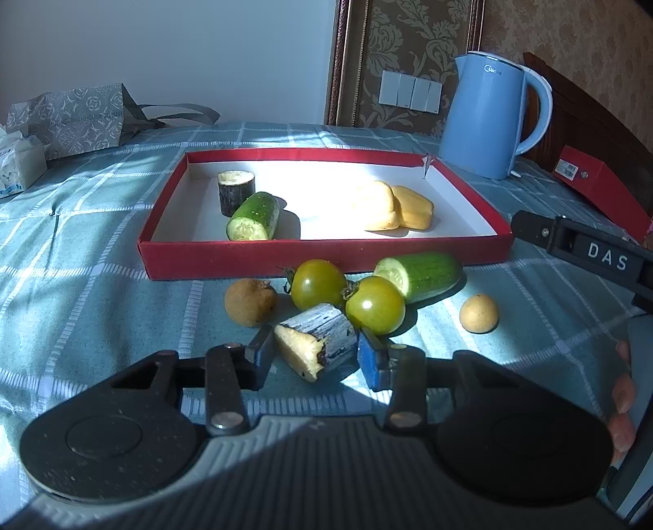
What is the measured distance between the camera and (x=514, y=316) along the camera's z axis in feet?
0.67

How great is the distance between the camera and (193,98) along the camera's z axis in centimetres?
63.1

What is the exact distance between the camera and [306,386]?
0.15m

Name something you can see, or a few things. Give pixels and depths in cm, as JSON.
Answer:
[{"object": "yellow fruit", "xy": [377, 205], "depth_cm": 25.9}, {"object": "tomatoes", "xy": [347, 296], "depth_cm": 17.7}, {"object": "red tray", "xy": [326, 248], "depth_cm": 20.5}]

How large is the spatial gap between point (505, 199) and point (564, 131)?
29.63 inches

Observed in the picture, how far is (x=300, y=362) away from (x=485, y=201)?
0.874 ft

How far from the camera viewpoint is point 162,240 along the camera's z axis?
0.718ft

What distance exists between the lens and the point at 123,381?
6.9cm

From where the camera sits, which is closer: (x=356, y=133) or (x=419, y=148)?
(x=419, y=148)

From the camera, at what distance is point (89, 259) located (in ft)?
0.67

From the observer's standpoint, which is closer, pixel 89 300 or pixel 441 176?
pixel 89 300

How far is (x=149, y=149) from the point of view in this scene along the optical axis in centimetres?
42.5

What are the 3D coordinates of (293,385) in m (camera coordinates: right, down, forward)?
(-0.013, 0.066, 0.150)

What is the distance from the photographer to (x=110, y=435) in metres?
0.05

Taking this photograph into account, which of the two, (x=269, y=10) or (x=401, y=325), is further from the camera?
(x=269, y=10)

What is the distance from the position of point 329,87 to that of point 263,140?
0.27m

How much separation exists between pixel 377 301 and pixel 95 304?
0.19 meters

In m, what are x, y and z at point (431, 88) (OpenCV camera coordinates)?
(0.298, -0.449, 0.668)
